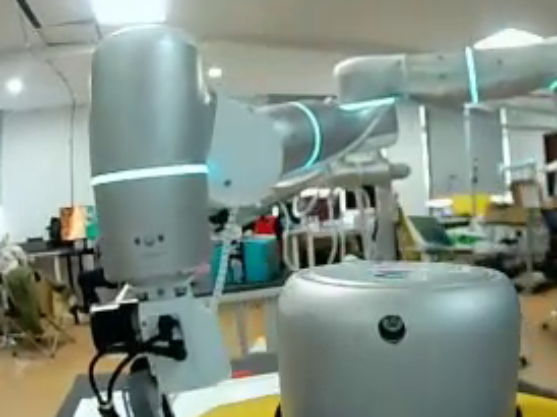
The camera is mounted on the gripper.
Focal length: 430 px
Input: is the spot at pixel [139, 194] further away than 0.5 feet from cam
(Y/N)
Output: Y
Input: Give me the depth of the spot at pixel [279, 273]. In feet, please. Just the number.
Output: 5.7
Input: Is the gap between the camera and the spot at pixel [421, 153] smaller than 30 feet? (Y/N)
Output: Y
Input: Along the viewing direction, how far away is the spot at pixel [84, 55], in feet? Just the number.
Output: 11.9
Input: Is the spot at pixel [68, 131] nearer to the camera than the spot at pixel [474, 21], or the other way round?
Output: spot at pixel [474, 21]
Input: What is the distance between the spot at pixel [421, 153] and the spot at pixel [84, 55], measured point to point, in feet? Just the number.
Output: 13.1
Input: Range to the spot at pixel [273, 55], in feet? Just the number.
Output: 13.8
